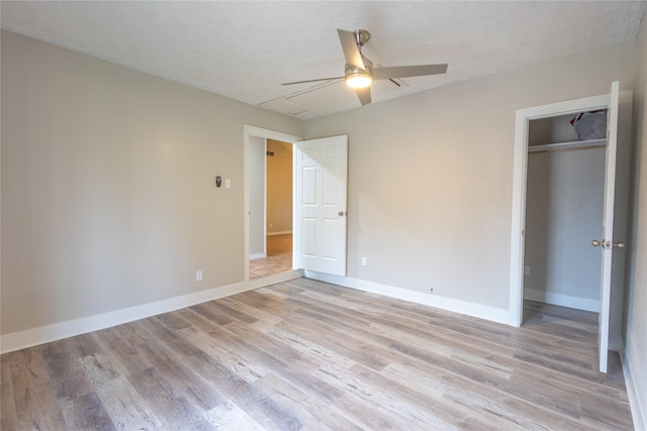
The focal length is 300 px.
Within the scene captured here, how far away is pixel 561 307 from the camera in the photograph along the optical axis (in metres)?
3.54

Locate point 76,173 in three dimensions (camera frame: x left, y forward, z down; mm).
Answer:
(2214, 2707, -380)

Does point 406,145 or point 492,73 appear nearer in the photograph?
point 492,73

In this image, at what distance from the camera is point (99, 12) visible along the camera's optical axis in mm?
2125

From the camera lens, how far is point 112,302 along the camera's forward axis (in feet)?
9.71

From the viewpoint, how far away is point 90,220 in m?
2.79

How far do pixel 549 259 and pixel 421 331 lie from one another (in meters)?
2.10

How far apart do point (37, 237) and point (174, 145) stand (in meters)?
1.46

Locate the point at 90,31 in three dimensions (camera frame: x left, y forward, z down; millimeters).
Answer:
(1827, 2369, -1443)

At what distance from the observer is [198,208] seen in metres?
3.59

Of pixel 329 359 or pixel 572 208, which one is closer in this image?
pixel 329 359

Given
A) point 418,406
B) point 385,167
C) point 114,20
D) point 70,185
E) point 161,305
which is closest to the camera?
point 418,406

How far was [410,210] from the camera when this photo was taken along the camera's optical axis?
371 cm

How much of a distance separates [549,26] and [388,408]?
2.88 meters

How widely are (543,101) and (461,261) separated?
5.71ft

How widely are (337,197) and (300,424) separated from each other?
3064mm

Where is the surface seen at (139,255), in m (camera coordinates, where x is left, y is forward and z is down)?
(1.91, 3.12, 0.42)

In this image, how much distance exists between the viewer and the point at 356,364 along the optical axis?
7.48 feet

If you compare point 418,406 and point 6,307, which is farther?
point 6,307

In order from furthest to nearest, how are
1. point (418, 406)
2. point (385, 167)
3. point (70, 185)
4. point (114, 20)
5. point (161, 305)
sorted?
point (385, 167)
point (161, 305)
point (70, 185)
point (114, 20)
point (418, 406)

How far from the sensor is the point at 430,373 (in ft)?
7.09

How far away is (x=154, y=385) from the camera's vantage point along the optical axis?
6.63 ft

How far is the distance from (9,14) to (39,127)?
0.80 metres
